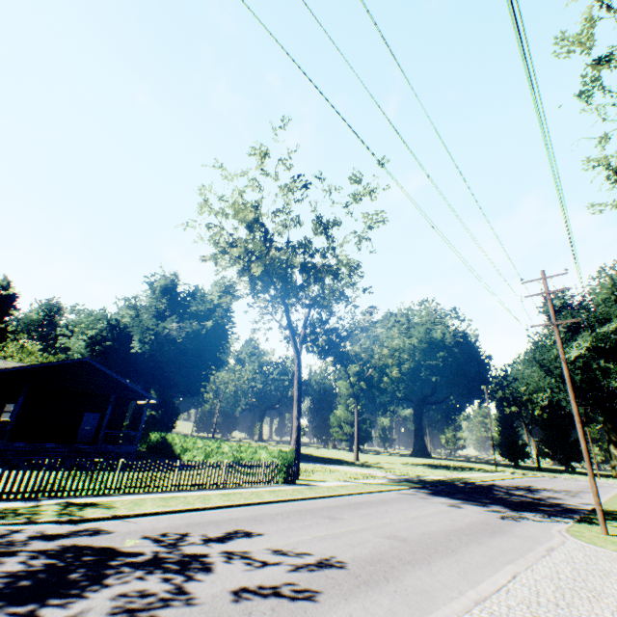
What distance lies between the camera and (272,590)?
19.6 feet

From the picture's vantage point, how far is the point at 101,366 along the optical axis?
2214cm

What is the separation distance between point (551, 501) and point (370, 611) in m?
22.5

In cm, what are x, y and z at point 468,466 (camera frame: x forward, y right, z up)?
(5397, 2791, -2757)

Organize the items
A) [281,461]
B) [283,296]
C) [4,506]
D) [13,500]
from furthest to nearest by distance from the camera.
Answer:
[283,296] → [281,461] → [13,500] → [4,506]

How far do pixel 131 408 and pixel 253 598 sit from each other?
83199 mm

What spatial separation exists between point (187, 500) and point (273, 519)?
12.1 feet

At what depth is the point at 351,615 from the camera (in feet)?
17.5

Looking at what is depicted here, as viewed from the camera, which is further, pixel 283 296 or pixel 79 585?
pixel 283 296

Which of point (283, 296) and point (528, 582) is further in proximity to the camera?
point (283, 296)

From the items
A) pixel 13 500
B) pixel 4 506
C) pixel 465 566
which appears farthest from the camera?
pixel 13 500

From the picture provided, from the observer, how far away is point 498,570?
789 cm

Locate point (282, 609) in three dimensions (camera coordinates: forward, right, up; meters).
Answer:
(5.34, -0.44, -5.22)

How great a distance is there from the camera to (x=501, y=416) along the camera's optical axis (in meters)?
70.6

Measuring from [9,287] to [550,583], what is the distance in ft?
241

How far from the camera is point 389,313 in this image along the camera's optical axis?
7581cm

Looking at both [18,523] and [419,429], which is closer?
[18,523]

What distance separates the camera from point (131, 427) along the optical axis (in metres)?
40.8

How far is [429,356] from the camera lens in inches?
2584

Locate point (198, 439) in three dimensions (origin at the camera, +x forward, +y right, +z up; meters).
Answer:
(25.95, -9.29, -10.99)

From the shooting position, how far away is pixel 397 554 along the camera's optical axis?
8.41 metres

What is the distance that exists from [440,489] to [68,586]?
75.5 feet

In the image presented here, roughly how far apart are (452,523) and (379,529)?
391cm
